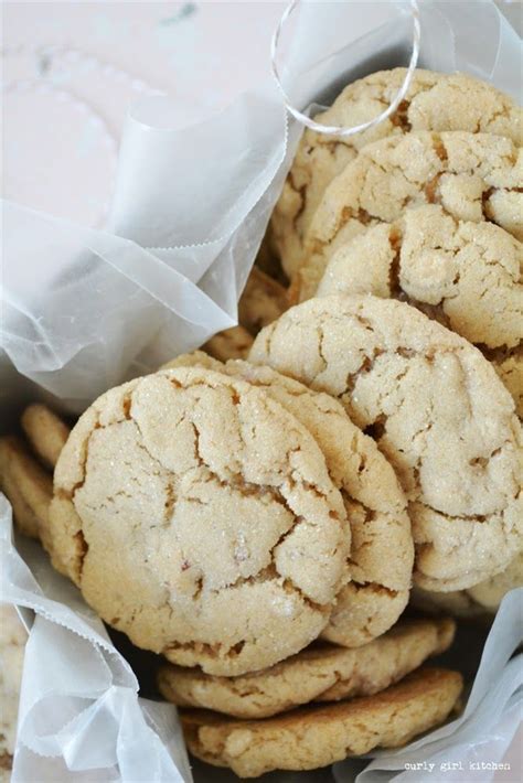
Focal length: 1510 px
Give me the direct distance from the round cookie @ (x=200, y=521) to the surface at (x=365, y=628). 5.0 cm
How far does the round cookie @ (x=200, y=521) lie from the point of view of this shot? 36.3 cm
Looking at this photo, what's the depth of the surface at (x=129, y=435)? 36.9 cm
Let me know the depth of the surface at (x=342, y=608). 37.4 cm
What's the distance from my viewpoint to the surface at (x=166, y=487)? 36.6 cm
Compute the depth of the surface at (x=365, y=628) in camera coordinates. 37.3 cm
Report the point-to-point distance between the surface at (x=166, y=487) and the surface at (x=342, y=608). 5.3 cm
